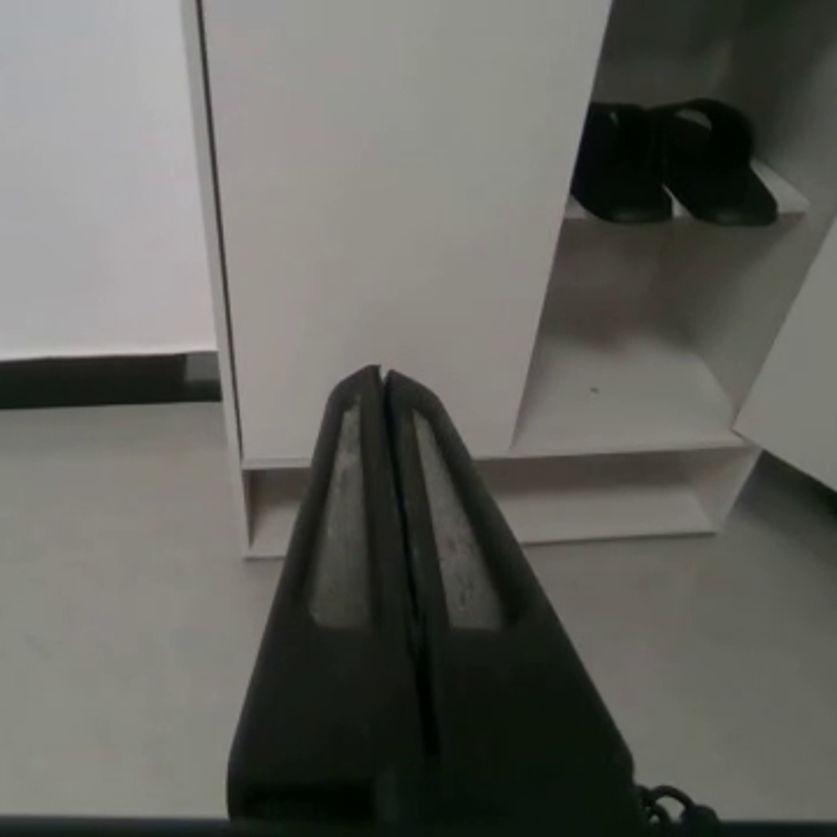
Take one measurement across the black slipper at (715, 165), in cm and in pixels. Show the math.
Physical size ≈ 7.5 cm
Endpoints: (663, 183), (751, 154)
Size in pixels = √((751 - 663)² + (183 - 154)²) = 93 px
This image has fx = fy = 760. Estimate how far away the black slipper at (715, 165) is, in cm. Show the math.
Distance from the camera = focal length × physical size / size in pixels = 760 × 7.5 / 93 = 61.3 cm
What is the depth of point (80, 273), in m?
0.79
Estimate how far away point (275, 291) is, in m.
0.52
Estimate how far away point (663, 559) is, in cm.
73.7
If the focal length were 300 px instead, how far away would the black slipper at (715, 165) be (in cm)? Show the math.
Distance from the camera = focal length × physical size / size in pixels = 300 × 7.5 / 93 = 24.2 cm
